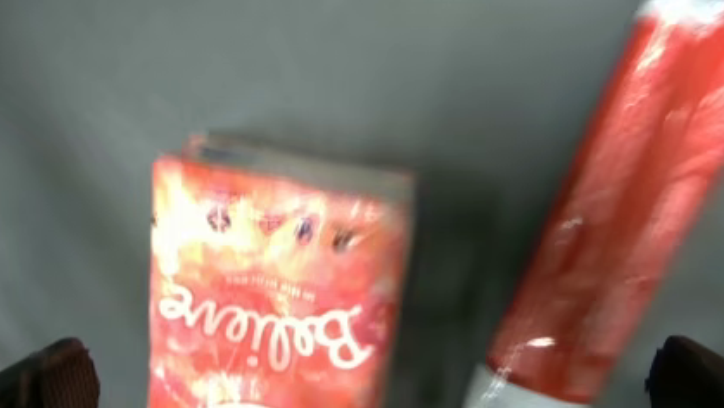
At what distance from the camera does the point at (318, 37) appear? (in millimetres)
Estimated at 134 mm.
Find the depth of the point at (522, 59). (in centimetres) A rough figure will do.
I'd estimate 13 cm.
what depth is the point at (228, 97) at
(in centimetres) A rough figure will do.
It's 14 cm away.
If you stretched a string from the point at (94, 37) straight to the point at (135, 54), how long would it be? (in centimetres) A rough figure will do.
Approximately 1 cm.
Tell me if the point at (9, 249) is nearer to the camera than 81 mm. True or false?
False
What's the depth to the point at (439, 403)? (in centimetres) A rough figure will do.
The point at (439, 403) sits about 16 cm away.
